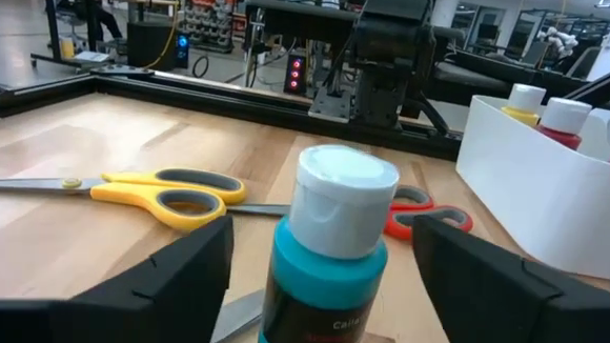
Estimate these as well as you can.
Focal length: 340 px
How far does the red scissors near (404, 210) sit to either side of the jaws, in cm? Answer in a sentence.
The arm's lateral step to align the jaws with the red scissors near (404, 210) is 7.2 cm to the right.
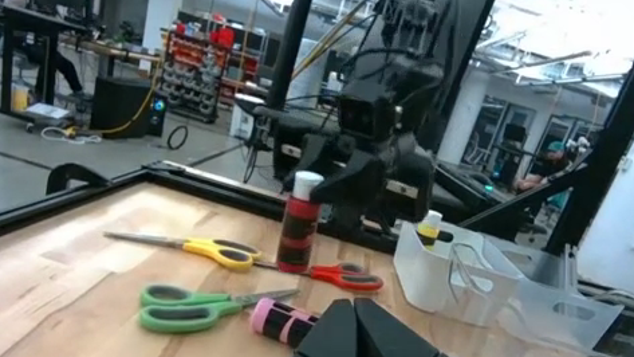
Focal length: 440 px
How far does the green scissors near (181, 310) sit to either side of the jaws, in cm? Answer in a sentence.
The arm's lateral step to align the jaws with the green scissors near (181, 310) is 13.4 cm to the left.
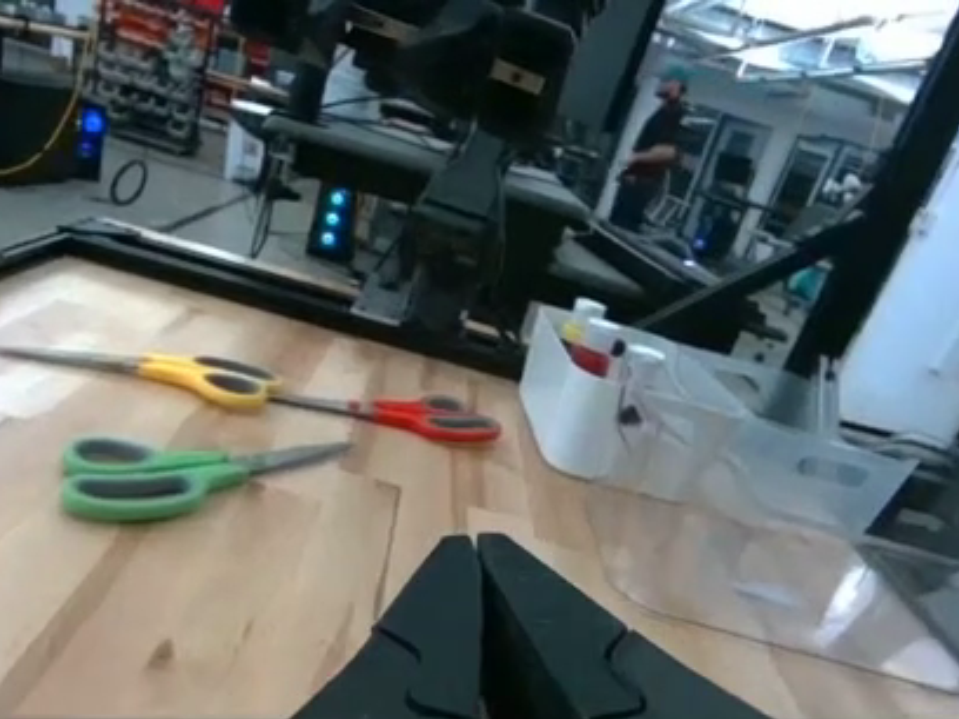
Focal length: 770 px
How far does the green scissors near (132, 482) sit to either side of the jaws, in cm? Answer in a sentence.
The arm's lateral step to align the jaws with the green scissors near (132, 482) is 15.2 cm to the left.
